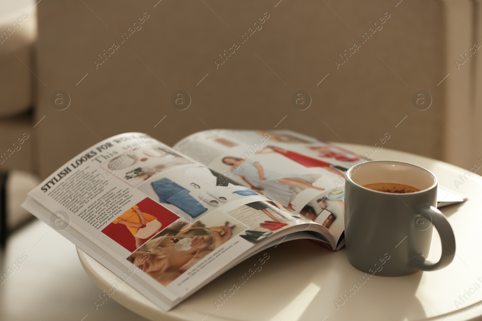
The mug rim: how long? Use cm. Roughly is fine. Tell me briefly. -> 9 cm.
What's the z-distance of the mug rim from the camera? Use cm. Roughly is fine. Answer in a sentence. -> It's 54 cm away.
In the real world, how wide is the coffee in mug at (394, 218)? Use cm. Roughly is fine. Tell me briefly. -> Something like 9 cm.
